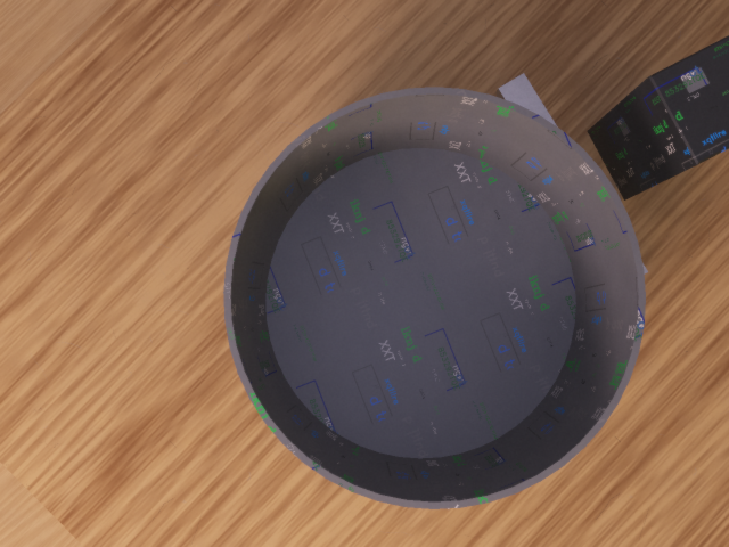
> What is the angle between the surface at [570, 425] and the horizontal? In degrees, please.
88
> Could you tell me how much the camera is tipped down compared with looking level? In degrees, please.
86
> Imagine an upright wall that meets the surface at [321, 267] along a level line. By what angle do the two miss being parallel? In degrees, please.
90
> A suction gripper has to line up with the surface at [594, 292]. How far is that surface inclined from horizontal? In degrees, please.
86
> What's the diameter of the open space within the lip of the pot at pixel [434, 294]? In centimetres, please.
15.9
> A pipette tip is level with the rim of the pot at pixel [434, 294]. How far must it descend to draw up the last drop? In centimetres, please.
8.2
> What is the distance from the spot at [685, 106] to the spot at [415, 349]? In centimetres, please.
16.4
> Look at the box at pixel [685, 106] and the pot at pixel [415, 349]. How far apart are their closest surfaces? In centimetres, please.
3.1
